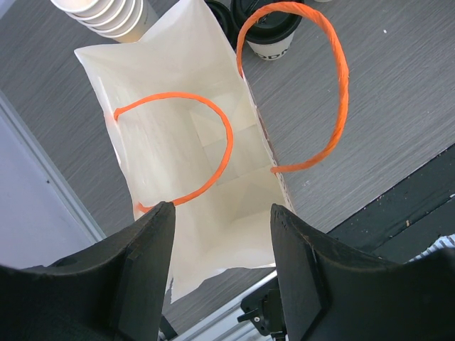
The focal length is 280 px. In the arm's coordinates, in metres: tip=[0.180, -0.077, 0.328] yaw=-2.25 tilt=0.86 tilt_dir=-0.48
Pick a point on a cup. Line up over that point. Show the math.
Cup: at (269, 38)
Where the gripper would land: (267, 176)
Offset right in the picture ≈ 0.010 m
Offset up in the picture ≈ 0.175 m
Picture right, in the arm's axes = (cos(yaw), sin(yaw)) = (cos(-2.25), sin(-2.25)) = (-0.628, -0.778)
Picture up, in the arm's axes = (-sin(yaw), cos(yaw)) = (0.778, -0.628)
Move = offset right * picture right + offset up * picture up = 0.010 * (-0.628, -0.778) + 0.175 * (0.778, -0.628) = (0.130, -0.118) m
Goal = tip + move = (0.180, -0.077) + (0.130, -0.118) = (0.310, -0.195) m
Distance to move = sqrt(0.130^2 + (-0.118)^2) = 0.176 m
Lined up before moving (within 0.02 m)? 0.176 >= 0.02, so no
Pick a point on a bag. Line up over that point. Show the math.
Bag: at (168, 138)
Where the gripper would land: (267, 176)
Offset right in the picture ≈ -0.100 m
Offset up in the picture ≈ 0.051 m
Picture right, in the arm's axes = (cos(yaw), sin(yaw)) = (cos(-2.25), sin(-2.25)) = (-0.628, -0.778)
Picture up, in the arm's axes = (-sin(yaw), cos(yaw)) = (0.778, -0.628)
Move = offset right * picture right + offset up * picture up = -0.100 * (-0.628, -0.778) + 0.051 * (0.778, -0.628) = (0.102, 0.046) m
Goal = tip + move = (0.180, -0.077) + (0.102, 0.046) = (0.282, -0.031) m
Distance to move = sqrt(0.102^2 + 0.046^2) = 0.112 m
Lined up before moving (within 0.02 m)? 0.112 >= 0.02, so no
